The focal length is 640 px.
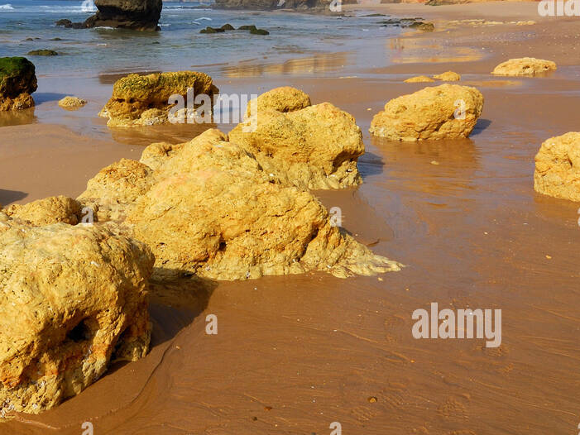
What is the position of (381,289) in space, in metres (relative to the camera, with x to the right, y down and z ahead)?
(0.70, 0.55, 5.19)

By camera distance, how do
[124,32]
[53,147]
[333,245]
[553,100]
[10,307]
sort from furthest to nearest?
[124,32], [553,100], [53,147], [333,245], [10,307]

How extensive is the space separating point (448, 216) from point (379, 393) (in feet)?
11.0

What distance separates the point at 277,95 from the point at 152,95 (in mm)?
3438

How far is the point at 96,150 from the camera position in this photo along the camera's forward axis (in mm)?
9634

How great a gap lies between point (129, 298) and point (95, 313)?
0.26 meters

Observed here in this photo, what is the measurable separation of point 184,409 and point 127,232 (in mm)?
2203

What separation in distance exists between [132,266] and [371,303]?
1.90 metres

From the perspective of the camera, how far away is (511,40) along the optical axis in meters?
28.3

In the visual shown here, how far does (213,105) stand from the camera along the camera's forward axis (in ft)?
43.6

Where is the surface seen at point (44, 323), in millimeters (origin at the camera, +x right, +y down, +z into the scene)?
(-1333, 578, 3398)

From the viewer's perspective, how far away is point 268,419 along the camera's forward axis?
11.9 ft

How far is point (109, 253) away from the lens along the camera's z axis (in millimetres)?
3790

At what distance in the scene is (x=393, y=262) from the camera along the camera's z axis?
224 inches

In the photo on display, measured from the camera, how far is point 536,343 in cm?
448

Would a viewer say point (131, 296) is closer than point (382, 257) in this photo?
Yes

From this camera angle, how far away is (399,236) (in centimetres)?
634

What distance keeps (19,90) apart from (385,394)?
1319 centimetres

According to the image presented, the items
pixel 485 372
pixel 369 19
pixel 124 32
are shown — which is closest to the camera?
pixel 485 372

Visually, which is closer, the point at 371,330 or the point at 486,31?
the point at 371,330

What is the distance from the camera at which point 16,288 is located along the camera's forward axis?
134 inches

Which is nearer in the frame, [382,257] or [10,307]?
[10,307]

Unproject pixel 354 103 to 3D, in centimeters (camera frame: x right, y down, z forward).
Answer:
(137, -245, 1376)
